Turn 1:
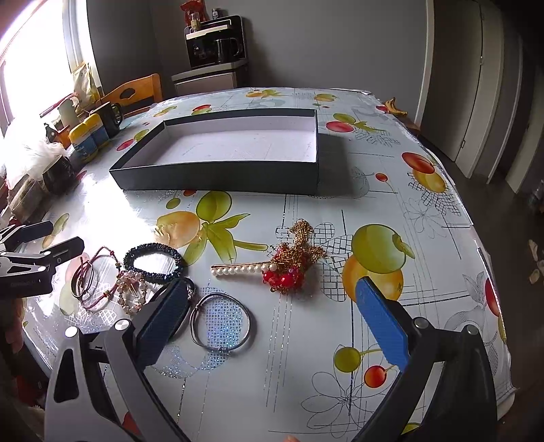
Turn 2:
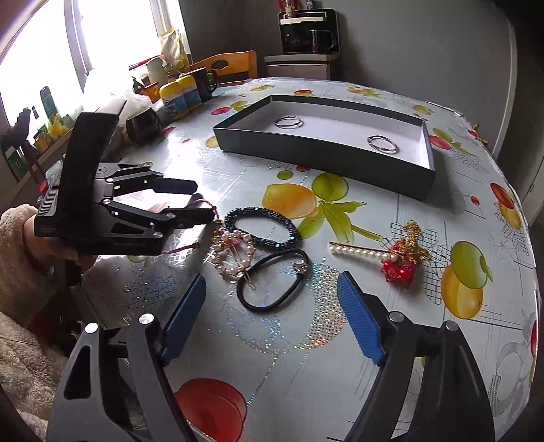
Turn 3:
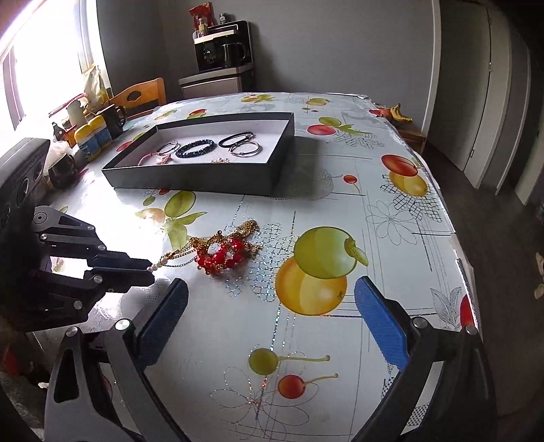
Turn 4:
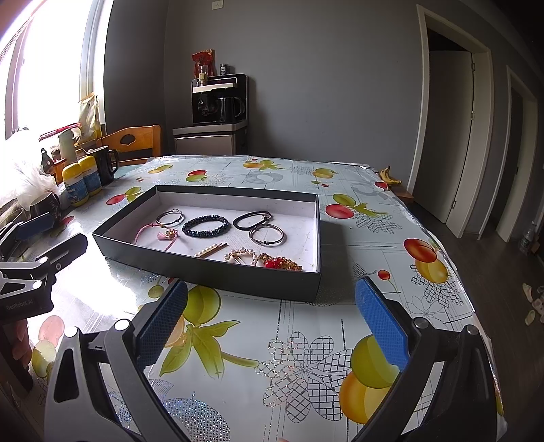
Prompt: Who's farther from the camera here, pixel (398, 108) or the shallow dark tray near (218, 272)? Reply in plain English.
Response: That would be pixel (398, 108).

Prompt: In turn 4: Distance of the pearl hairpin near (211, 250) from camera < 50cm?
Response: yep

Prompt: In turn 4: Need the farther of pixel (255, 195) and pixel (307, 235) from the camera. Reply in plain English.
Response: It would be pixel (255, 195).

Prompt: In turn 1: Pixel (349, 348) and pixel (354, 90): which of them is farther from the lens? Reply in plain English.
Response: It's pixel (354, 90).

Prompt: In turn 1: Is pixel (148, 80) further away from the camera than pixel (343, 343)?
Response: yep

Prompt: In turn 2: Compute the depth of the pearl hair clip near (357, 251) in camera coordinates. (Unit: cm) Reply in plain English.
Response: Close to 15.1cm.

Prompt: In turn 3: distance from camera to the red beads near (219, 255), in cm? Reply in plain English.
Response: Depth: 16.9cm.

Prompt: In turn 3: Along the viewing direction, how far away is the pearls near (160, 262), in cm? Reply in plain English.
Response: About 16.9cm from the camera.

